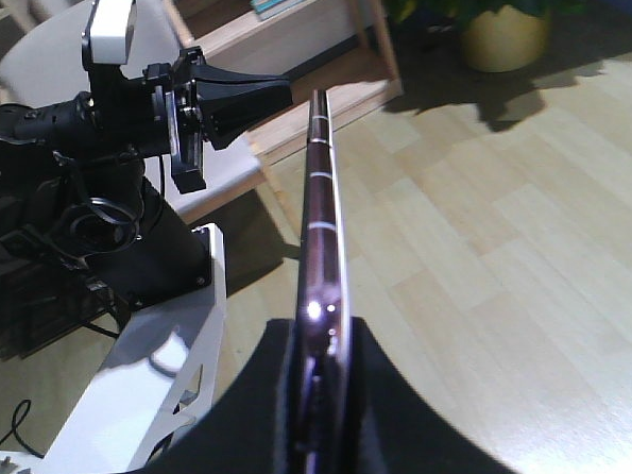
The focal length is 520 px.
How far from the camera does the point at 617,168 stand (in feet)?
4.708

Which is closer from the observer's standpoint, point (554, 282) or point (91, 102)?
point (91, 102)

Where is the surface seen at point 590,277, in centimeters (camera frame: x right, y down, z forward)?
(65.8, 9.8, 127.4)

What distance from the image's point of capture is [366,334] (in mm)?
109

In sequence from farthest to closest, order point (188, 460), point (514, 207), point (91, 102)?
point (514, 207) > point (91, 102) > point (188, 460)

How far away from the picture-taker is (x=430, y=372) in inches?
49.29

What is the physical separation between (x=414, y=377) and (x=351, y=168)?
774mm

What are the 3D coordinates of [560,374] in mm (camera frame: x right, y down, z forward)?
(534, 301, 1163)

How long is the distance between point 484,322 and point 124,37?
1134 mm

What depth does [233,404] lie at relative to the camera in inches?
3.09

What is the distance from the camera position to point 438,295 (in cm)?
137.0

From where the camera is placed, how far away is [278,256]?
1.639m

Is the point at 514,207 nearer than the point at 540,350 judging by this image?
No

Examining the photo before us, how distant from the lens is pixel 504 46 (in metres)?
1.719

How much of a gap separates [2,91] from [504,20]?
1453 mm

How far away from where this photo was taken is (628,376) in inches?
43.64

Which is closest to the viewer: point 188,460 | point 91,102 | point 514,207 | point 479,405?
point 188,460

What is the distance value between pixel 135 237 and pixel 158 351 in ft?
0.355

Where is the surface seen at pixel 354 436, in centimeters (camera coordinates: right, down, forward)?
(0.6, 3.3, 8.7)

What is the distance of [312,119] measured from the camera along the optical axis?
0.207m

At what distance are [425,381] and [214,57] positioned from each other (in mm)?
1358

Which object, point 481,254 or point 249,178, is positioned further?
point 481,254

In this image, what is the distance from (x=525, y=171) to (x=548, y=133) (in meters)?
0.164
